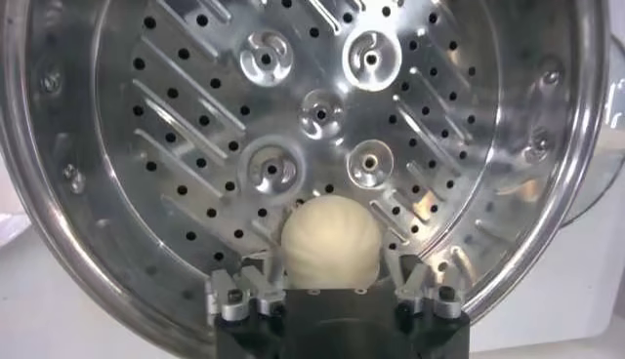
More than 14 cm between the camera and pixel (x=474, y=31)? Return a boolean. true
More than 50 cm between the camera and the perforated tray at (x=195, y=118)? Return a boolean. false
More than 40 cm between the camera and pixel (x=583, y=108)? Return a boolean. false
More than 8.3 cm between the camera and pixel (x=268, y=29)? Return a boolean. true
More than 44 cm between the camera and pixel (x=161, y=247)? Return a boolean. false
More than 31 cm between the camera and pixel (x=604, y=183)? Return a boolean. true
